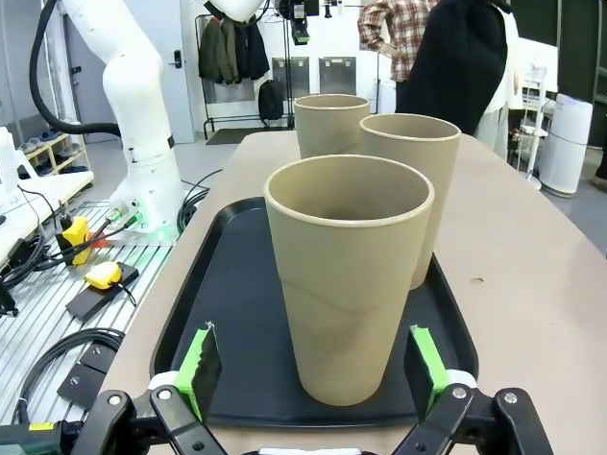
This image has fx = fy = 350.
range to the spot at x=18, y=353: 17.0 in
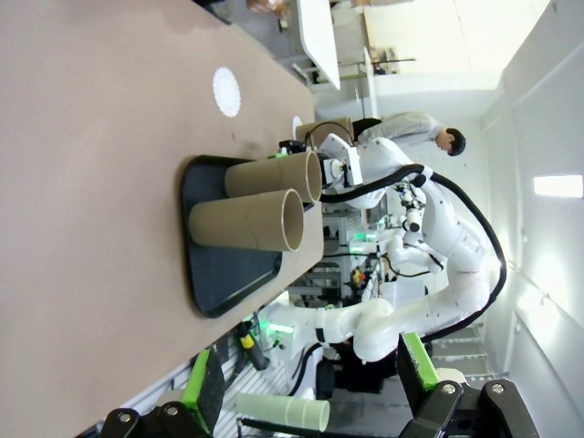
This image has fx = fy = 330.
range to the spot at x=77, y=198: 11.7 in
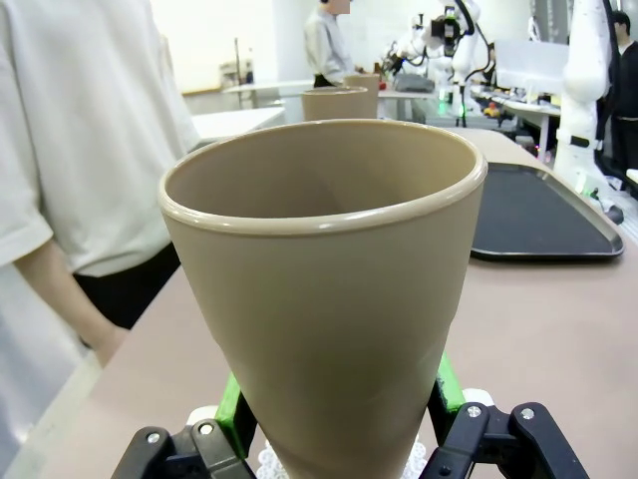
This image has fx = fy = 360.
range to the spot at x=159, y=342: 10.9 in
